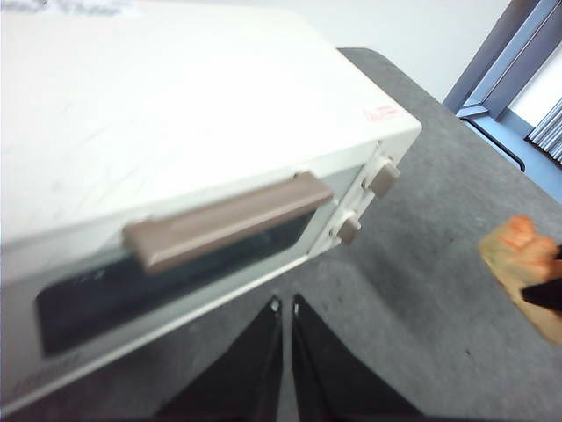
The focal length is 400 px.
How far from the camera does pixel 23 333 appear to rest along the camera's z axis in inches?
8.64

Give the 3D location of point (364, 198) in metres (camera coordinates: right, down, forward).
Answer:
(0.081, -0.014, 0.420)

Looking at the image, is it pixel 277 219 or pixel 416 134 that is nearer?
pixel 277 219

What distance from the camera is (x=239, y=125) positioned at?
0.882 feet

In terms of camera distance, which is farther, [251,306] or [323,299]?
[323,299]

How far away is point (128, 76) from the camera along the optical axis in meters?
0.264

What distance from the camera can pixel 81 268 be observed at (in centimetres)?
20.7

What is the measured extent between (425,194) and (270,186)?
492mm

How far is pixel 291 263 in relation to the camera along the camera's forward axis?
43.3cm

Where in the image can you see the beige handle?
[229, 221]

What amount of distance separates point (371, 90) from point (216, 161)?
0.206m

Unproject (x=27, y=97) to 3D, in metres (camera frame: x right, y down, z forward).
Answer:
(-0.143, -0.063, 0.220)

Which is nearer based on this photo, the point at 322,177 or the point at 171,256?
the point at 171,256

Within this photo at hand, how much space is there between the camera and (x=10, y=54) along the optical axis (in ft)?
0.790

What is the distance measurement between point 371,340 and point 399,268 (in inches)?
5.12

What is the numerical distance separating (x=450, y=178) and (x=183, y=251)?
2.169 feet

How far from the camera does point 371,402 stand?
0.224 ft

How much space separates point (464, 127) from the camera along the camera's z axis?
0.935 meters
